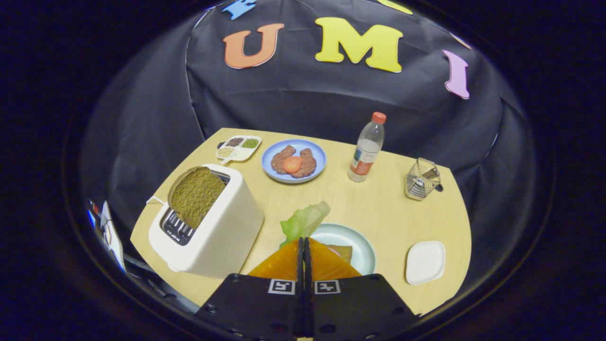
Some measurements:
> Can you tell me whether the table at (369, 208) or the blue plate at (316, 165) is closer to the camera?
the table
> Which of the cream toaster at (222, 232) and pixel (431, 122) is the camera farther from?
pixel (431, 122)
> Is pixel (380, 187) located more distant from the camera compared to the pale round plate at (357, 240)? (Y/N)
Y
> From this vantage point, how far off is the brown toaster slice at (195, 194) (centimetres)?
about 16.6cm
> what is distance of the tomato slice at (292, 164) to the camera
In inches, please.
about 17.2in
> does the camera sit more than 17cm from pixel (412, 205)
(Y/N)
Y
